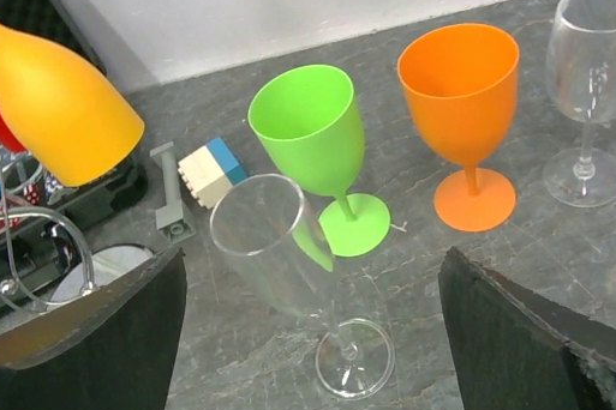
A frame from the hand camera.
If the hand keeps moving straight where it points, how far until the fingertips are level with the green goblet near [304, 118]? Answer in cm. Around 24.6 centimetres forward.
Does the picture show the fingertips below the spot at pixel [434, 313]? Nope.
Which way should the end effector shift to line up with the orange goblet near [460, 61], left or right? Right!
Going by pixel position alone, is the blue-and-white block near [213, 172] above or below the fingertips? The blue-and-white block near [213, 172] appears above the fingertips in the shot.
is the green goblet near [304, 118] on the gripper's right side nope
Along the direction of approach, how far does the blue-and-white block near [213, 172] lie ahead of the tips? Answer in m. Around 0.307 metres forward.
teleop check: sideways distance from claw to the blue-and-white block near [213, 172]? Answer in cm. Looks like 11.6 centimetres left.
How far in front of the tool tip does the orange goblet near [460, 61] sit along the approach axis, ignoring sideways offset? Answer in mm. Still 255 millimetres.
